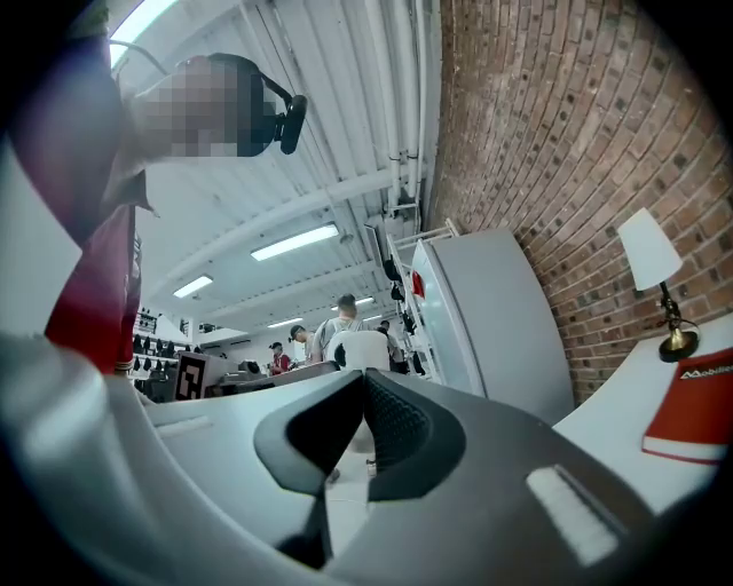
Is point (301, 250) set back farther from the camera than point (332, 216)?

Yes

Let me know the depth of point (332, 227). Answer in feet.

Approx. 6 ft

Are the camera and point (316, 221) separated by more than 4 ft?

Yes

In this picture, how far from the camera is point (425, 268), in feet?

Approx. 3 ft

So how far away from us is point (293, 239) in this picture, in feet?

Approx. 6 ft

